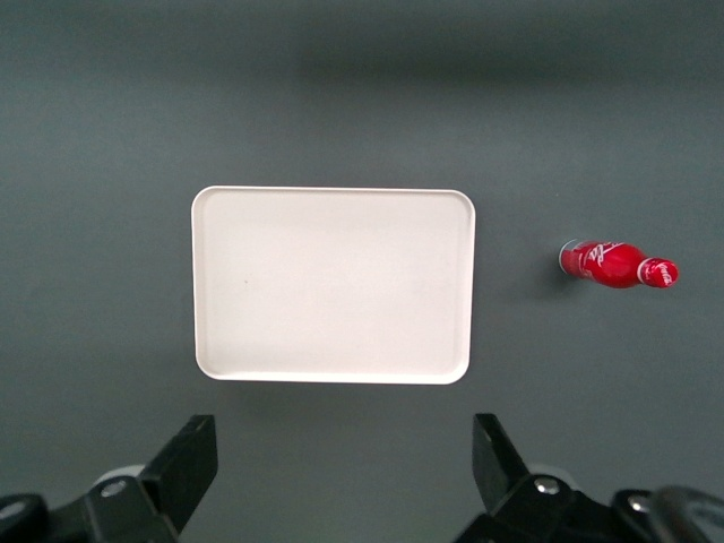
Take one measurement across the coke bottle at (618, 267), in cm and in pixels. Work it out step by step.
Physical size ≈ 4.8 cm
Endpoints: (616, 287), (621, 243)
Size in the image = √((621 - 616)² + (287 - 243)²) = 44 px
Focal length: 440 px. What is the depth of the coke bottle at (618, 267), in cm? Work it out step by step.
Distance from the camera = focal length × physical size / size in the image = 440 × 4.8 / 44 = 48.0 cm
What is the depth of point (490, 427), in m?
0.124
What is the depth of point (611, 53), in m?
0.564
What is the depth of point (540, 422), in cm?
61.2
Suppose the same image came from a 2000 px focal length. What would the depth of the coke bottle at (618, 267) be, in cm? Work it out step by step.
Distance from the camera = focal length × physical size / size in the image = 2000 × 4.8 / 44 = 218.2 cm
